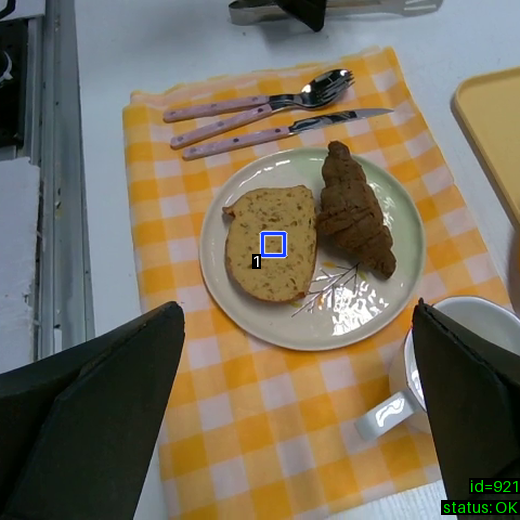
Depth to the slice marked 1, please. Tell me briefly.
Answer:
371mm, roughly.
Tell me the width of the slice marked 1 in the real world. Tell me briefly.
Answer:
About 79mm, judging by the image.
